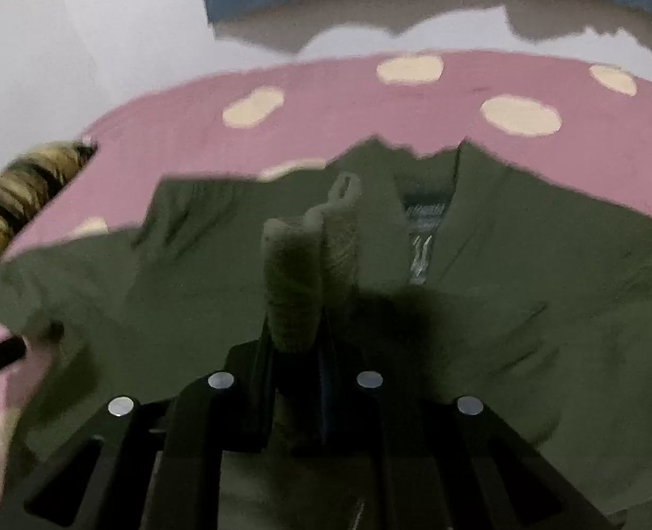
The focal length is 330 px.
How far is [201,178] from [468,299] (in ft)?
0.842

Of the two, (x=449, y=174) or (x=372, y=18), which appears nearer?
(x=449, y=174)

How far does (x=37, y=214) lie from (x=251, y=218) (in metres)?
0.548

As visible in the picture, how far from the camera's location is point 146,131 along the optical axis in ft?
1.754

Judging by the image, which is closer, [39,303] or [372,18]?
[39,303]

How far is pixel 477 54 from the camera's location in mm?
414

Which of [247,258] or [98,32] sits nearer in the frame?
[247,258]

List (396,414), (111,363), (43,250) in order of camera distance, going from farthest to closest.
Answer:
(43,250) > (111,363) > (396,414)

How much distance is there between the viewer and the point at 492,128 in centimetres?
31.1

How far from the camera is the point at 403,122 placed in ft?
1.150

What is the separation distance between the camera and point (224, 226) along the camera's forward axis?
28.1 cm

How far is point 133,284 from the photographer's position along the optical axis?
251 millimetres

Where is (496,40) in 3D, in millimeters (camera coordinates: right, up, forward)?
(388, 477, 522)

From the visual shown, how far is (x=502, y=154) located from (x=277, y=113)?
0.304 m

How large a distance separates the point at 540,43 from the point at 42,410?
99.2 cm

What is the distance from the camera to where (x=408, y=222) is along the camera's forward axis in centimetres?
25.4

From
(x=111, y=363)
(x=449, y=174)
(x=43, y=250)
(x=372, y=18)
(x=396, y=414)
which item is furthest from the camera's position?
(x=372, y=18)

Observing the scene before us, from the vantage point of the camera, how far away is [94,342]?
0.728 ft

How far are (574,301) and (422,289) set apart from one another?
0.369 ft

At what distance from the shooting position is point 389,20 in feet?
1.859

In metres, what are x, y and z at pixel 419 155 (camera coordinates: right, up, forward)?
(0.097, 0.110, 0.312)

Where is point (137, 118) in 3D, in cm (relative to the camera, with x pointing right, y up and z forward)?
(-43.0, 33.3, 61.0)

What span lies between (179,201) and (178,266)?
64mm
